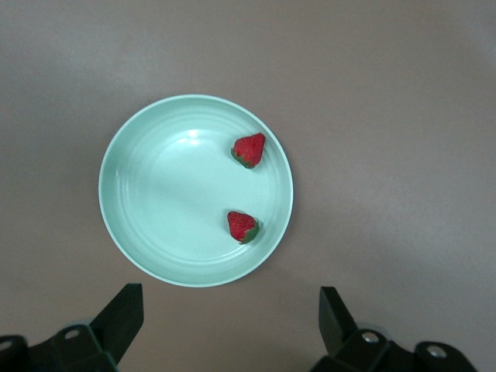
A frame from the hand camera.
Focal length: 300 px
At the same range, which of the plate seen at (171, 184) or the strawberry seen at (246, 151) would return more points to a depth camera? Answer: The plate.
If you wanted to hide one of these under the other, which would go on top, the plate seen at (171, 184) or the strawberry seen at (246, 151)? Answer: The plate.
